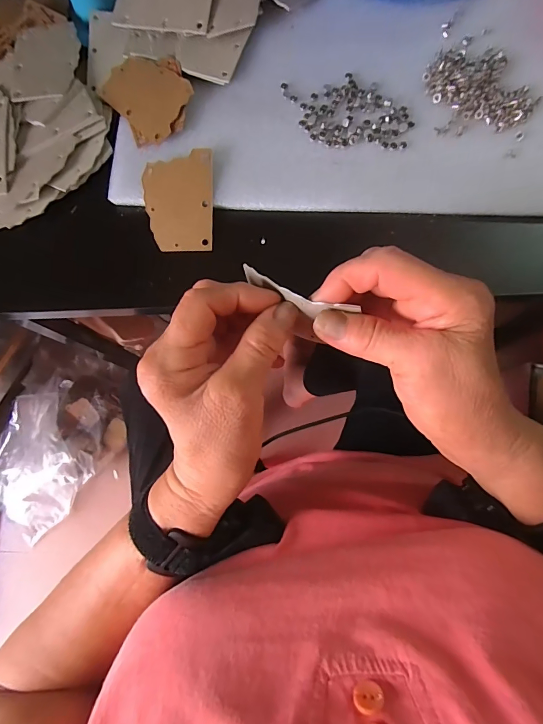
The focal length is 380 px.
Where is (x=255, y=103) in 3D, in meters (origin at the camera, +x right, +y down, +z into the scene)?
(-0.013, -0.212, 0.308)

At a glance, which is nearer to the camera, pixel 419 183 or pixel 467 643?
pixel 467 643

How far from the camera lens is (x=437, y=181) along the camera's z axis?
11.39 inches

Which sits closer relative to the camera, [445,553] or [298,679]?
[298,679]

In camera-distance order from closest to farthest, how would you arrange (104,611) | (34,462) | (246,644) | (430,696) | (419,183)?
1. (430,696)
2. (246,644)
3. (104,611)
4. (419,183)
5. (34,462)

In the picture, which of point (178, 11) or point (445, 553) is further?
point (178, 11)

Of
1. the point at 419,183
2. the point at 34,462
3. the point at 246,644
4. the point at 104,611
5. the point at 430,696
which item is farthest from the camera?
the point at 34,462

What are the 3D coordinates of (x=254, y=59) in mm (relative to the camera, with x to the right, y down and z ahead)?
(-14, -252, 313)

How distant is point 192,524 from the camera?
22.4cm

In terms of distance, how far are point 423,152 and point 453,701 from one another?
0.33 meters

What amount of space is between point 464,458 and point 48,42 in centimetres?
46.1

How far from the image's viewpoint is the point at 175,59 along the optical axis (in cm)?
31.1

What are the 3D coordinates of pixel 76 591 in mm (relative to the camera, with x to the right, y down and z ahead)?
(-129, 152, 249)

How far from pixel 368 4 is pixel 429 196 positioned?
0.582ft

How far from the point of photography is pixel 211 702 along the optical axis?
0.550 ft

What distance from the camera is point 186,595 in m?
0.22

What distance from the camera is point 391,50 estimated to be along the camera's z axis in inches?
12.11

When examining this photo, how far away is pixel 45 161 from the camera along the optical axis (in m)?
0.30

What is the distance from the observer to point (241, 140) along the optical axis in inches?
11.94

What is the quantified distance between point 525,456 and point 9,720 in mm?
332

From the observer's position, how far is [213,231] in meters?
0.30

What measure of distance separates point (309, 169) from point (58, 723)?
400mm

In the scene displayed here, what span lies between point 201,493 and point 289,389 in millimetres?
729
